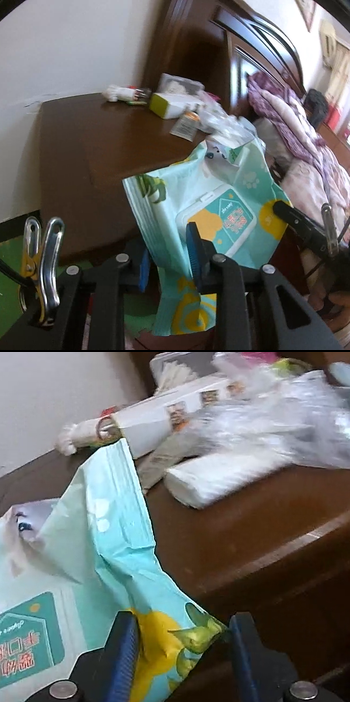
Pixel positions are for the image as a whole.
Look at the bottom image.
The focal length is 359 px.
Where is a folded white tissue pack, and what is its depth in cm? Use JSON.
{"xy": [221, 483], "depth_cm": 22.1}
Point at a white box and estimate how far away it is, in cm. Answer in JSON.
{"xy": [186, 400], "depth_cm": 32.8}
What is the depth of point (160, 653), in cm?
10.2
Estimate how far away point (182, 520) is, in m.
0.226
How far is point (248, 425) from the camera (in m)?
0.243
